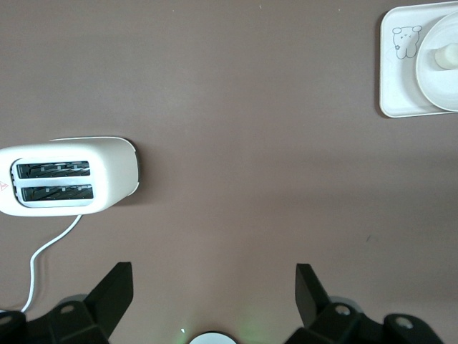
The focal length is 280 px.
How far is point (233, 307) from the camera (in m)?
0.70
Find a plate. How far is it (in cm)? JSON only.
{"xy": [439, 89], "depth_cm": 59.3}
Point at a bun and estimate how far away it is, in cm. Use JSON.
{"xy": [444, 55], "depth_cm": 57.2}
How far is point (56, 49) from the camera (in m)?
0.59
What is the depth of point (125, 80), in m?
0.60
